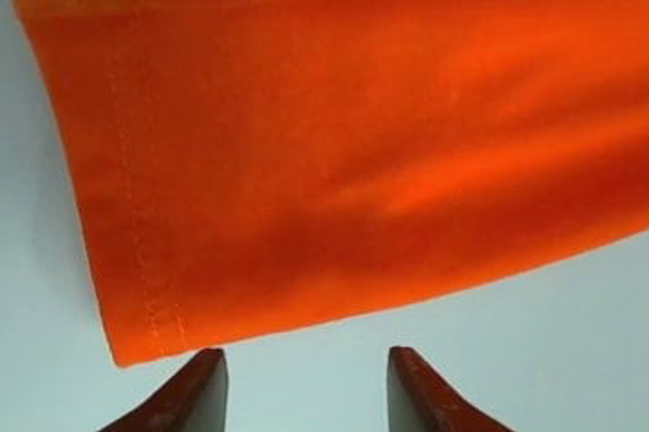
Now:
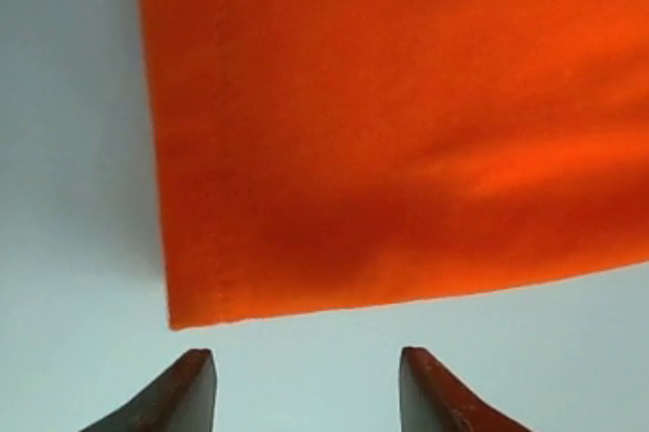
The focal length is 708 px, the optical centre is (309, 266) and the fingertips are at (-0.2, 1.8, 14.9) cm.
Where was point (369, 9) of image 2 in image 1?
[254, 66]
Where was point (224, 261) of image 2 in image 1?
[155, 301]
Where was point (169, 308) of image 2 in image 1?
[110, 347]
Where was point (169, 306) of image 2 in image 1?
[110, 346]
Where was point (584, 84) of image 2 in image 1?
[471, 104]
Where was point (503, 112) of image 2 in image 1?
[398, 139]
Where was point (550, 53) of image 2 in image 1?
[431, 81]
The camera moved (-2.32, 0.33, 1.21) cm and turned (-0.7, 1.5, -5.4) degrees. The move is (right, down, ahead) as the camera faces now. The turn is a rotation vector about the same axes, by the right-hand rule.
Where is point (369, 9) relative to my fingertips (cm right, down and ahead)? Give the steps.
In image 1: (254, 66)
Lens distortion: small
With the camera's turn undone = (254, 66) rotated by (0.7, -1.5, 5.4) degrees = (255, 51)
Disparity in x = 255 − 369 = -114 px
Pixels from centre = 255 − 309 = -54 px
Depth = (focal length × move right − pixels from centre × move ahead) / disparity = (708 × (-2.32) − (-54) × 1.21) / (-114) = (-1642.56 − (-65.34)) / (-114) = -1577.22 / (-114) = 13.8 cm
Right of the camera = (x − centre x) × depth / focal length = (369 − 309) × 13.8 / 708 = 1.2 cm
Down from the camera = (y − centre y) × depth / focal length = (9 − 266) × 13.8 / 708 = -5.0 cm
Offset = (right, down, depth) − fingertips = (1.2, -5.0, 13.8) − (-0.2, 1.8, 14.9) = (1.4, -6.8, -1.1) cm
Would the fingertips close on that exact spot? no
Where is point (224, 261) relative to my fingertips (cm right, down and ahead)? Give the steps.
In image 1: (155, 301)
Lens distortion: small
With the camera's turn undone = (155, 301) rotated by (0.7, -1.5, 5.4) degrees = (133, 277)
Disparity in x = 133 − 224 = -91 px
Pixels from centre = 133 − 309 = -176 px
Depth = (focal length × move right − pixels from centre × move ahead) / disparity = (708 × (-2.32) − (-176) × 1.21) / (-91) = (-1642.56 − (-212.96)) / (-91) = -1429.6 / (-91) = 15.7 cm
Right of the camera = (x − centre x) × depth / focal length = (224 − 309) × 15.7 / 708 = -1.9 cm
Down from the camera = (y − centre y) × depth / focal length = (261 − 266) × 15.7 / 708 = -0.1 cm
Offset = (right, down, depth) − fingertips = (-1.9, -0.1, 15.7) − (-0.2, 1.8, 14.9) = (-1.7, -1.9, 0.8) cm
Would the fingertips close on that exact spot? no
